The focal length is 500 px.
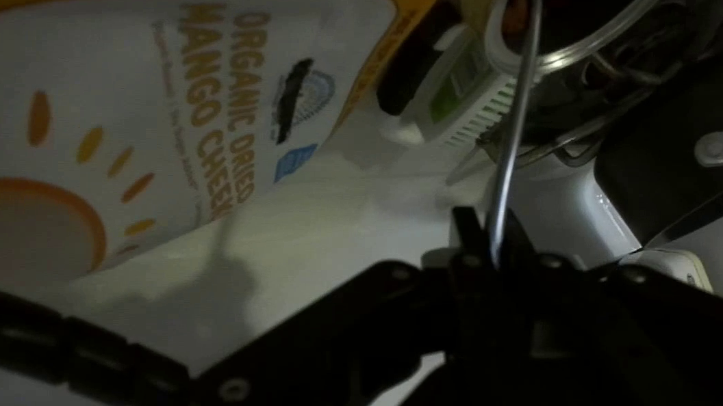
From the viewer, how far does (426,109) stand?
0.283 m

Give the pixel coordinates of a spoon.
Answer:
[515, 126]

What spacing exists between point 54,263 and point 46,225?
0.013 meters

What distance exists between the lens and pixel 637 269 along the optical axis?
119mm

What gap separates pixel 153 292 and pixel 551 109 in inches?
12.28

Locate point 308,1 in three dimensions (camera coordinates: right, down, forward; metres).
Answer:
(-0.014, -0.055, 0.137)

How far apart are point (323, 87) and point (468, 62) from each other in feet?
0.380

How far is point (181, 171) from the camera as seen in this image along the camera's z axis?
158mm

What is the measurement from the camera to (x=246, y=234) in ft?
1.034

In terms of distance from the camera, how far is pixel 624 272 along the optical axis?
12.0cm

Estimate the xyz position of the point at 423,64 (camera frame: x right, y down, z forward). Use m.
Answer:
(0.030, -0.067, 0.240)

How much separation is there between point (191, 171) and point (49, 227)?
0.043 metres

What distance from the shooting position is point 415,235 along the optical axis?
0.402m

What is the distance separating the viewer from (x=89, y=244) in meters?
0.142

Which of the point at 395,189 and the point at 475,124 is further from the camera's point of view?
the point at 395,189

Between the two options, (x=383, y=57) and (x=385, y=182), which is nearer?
(x=383, y=57)

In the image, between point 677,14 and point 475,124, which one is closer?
point 475,124

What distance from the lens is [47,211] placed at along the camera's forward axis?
5.03 inches
